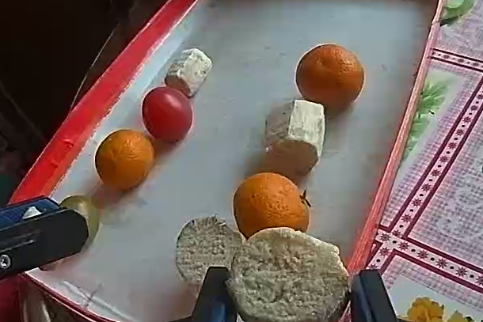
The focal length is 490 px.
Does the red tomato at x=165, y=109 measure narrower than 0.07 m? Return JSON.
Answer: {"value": true}
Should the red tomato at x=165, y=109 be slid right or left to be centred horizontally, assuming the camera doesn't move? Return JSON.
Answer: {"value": "right"}
